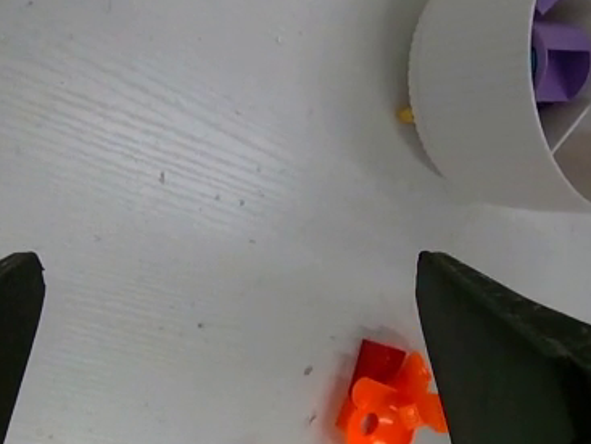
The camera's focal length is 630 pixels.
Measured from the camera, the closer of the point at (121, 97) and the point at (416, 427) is the point at (121, 97).
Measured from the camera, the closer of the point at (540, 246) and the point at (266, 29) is the point at (266, 29).
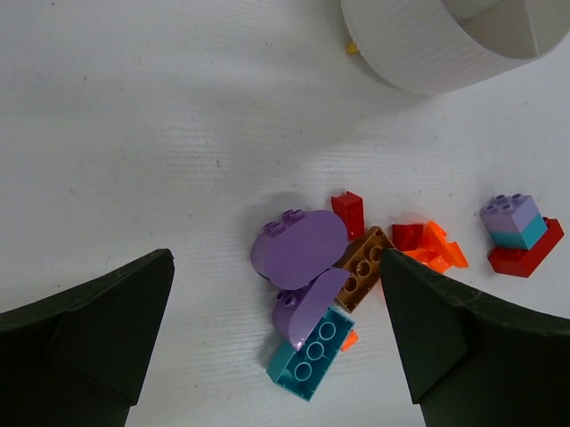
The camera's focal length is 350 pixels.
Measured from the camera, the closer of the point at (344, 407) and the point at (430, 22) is the point at (430, 22).
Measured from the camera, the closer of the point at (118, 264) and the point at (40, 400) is the point at (40, 400).
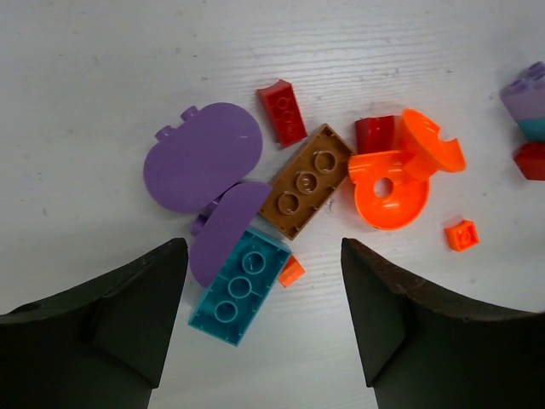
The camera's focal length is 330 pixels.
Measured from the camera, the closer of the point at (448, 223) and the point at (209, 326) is the point at (209, 326).
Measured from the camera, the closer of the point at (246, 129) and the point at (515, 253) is the point at (246, 129).
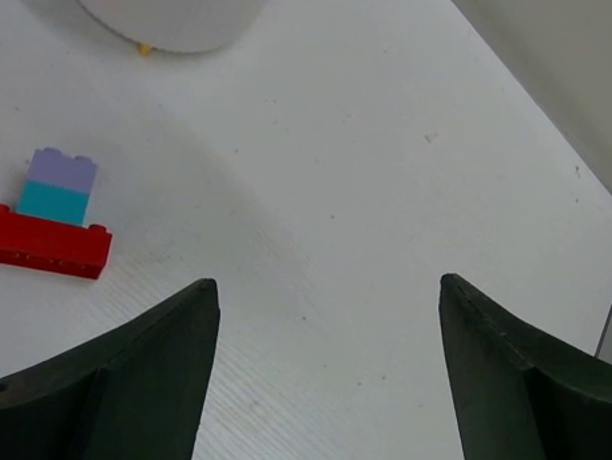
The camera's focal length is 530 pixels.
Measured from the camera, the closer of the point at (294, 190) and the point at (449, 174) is the point at (294, 190).
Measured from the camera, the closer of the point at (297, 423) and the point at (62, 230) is the point at (62, 230).
